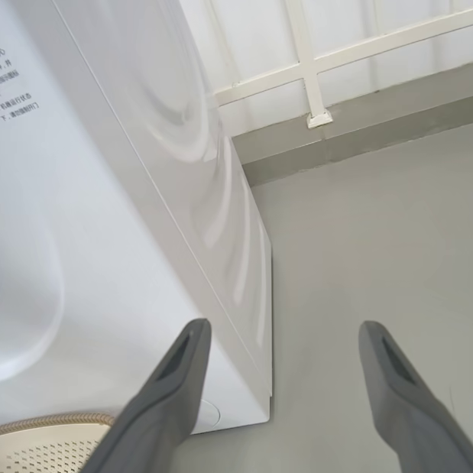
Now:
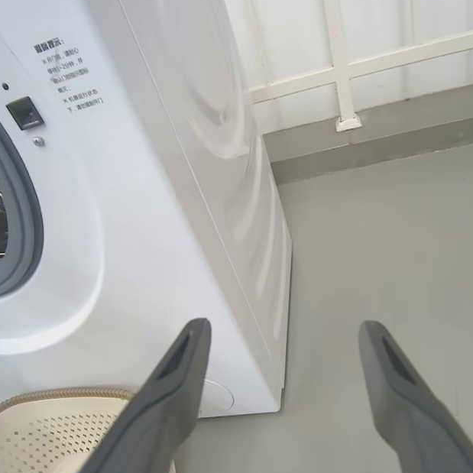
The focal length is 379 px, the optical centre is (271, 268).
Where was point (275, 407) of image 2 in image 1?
[264, 417]
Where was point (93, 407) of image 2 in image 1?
[72, 434]
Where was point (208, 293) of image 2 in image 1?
[179, 305]
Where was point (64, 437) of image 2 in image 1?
[45, 467]
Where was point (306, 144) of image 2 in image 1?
[279, 143]
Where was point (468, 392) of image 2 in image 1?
[461, 383]
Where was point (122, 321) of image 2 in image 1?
[91, 341]
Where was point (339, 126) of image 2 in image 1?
[310, 122]
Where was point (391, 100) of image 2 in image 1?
[361, 93]
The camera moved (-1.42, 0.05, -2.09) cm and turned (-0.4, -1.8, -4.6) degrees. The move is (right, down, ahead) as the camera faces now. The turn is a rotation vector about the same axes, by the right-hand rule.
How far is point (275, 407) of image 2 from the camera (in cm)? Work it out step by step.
Same point in image 1: (264, 417)
Lens distortion: small
Corrected for the turn = (264, 417) rotated by (0.4, 1.8, 4.6) degrees = (264, 413)
Disparity in x = 264 − 275 = -11 px
Pixels from centre = 264 − 271 = -7 px
Depth = (focal length × move right − pixels from centre × move ahead) / disparity = (379 × (-1.42) − (-7) × (-2.09)) / (-11) = (-538.18 − 14.63) / (-11) = -552.81 / (-11) = 50.3 cm
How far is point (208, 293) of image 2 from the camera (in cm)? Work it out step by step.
Same point in image 1: (179, 305)
Lens distortion: small
Corrected for the turn = (179, 305) rotated by (0.4, 1.8, 4.6) degrees = (189, 295)
Disparity in x = 189 − 208 = -19 px
Pixels from centre = 189 − 271 = -82 px
Depth = (focal length × move right − pixels from centre × move ahead) / disparity = (379 × (-1.42) − (-82) × (-2.09)) / (-19) = (-538.18 − 171.38) / (-19) = -709.56 / (-19) = 37.3 cm
